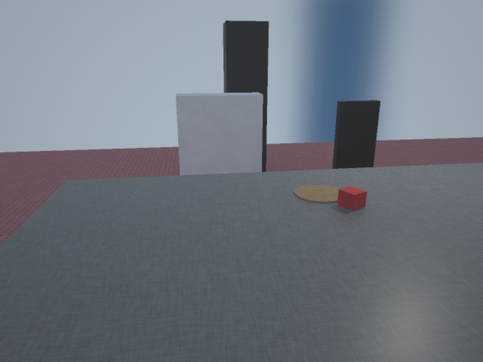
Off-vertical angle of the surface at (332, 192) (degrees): 90
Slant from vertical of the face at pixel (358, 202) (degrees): 0
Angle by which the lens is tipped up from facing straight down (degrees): 72
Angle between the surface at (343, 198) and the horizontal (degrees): 90
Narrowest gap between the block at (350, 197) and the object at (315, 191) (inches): 0.4
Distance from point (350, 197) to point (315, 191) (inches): 4.0
